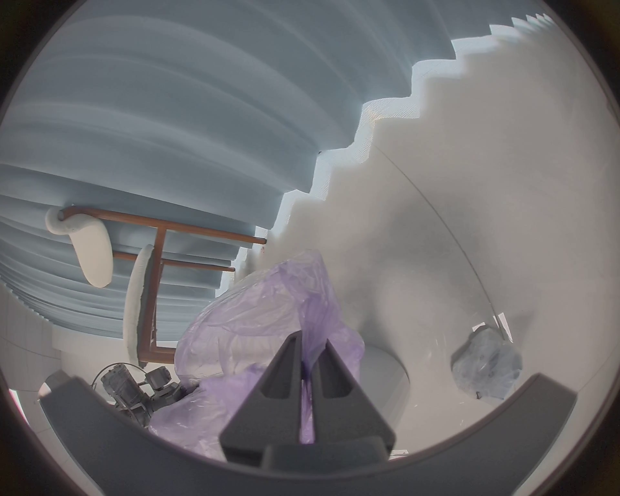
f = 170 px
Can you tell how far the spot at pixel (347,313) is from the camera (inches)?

approximately 14.1 inches

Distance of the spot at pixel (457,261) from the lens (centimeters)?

approximately 21.7 centimeters

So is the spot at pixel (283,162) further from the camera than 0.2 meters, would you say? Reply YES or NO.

YES

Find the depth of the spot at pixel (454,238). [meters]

approximately 0.223 meters

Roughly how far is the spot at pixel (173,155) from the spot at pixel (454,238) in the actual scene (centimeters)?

approximately 63.6 centimeters

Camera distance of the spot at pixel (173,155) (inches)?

approximately 12.6 inches

